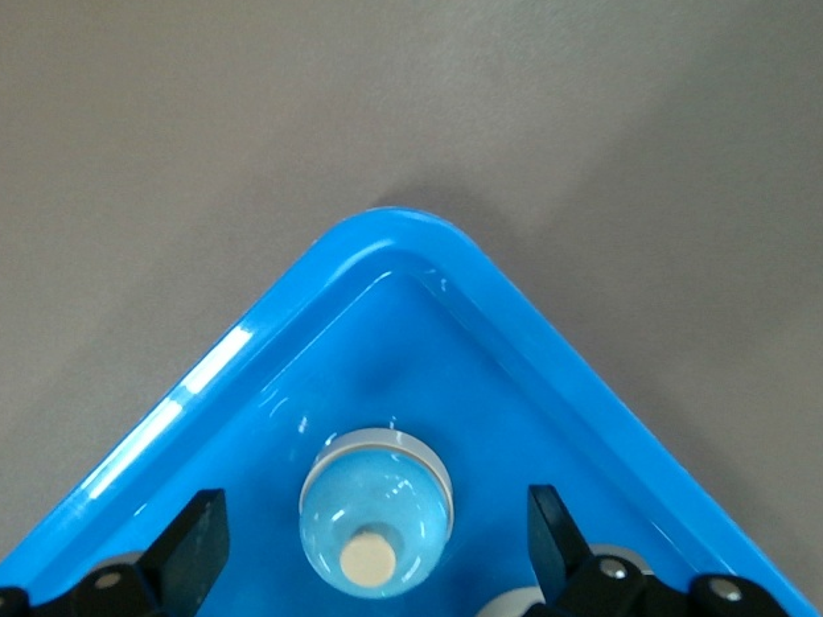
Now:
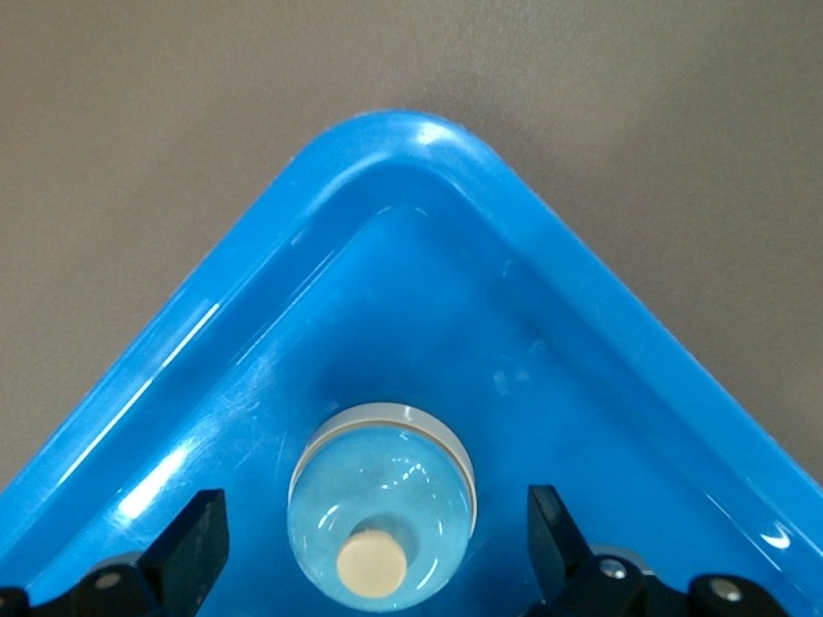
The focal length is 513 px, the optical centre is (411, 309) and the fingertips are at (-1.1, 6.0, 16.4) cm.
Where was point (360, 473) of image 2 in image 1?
[360, 487]
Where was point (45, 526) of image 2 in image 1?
[87, 533]
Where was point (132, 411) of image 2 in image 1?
[173, 434]
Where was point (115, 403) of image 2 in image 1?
[158, 428]
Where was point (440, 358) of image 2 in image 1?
[425, 394]
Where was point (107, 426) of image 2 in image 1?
[149, 446]
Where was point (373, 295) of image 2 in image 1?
[372, 343]
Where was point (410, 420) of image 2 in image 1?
[400, 444]
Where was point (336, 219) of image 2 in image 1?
[347, 285]
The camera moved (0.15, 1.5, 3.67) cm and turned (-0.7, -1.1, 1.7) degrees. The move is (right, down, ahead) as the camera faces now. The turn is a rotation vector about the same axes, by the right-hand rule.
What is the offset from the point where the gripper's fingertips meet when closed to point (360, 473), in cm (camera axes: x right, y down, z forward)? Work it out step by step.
Same point in image 1: (360, 487)
Lens distortion: small
Corrected for the turn = (360, 487) rotated by (0.7, 1.1, -1.7) degrees = (375, 481)
Shift in x = 375 - 360 = 15 px
Pixels from centre = 375 - 411 = -36 px
Depth = (focal length * move right - pixels from centre * move ahead) / shift = (513 * 0.15 - (-36) * 3.67) / 15 = (76.95 - (-132.12)) / 15 = 209.07 / 15 = 13.9 cm
Right of the camera = (x - centre x) * depth / focal length = (360 - 411) * 13.9 / 513 = -1.4 cm
Down from the camera = (y - centre y) * depth / focal length = (473 - 309) * 13.9 / 513 = 4.4 cm
From the fingertips = (right, down, depth) - fingertips = (-1.4, 4.4, 13.9) - (-1.1, 6.0, 16.4) = (-0.3, -1.6, -2.5) cm
Between the fingers? maybe
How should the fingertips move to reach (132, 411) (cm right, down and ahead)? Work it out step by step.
Same point in image 1: (173, 434)
Lens distortion: small
Corrected for the turn = (173, 434) rotated by (0.7, 1.1, -1.7) degrees = (189, 433)
Shift in x = 189 - 132 = 57 px
Pixels from centre = 189 - 411 = -222 px
Depth = (focal length * move right - pixels from centre * move ahead) / shift = (513 * 0.15 - (-222) * 3.67) / 57 = (76.95 - (-814.74)) / 57 = 891.69 / 57 = 15.6 cm
Right of the camera = (x - centre x) * depth / focal length = (132 - 411) * 15.6 / 513 = -8.5 cm
Down from the camera = (y - centre y) * depth / focal length = (411 - 309) * 15.6 / 513 = 3.1 cm
From the fingertips = (right, down, depth) - fingertips = (-8.5, 3.1, 15.6) - (-1.1, 6.0, 16.4) = (-7.4, -2.9, -0.8) cm
Between the fingers? no
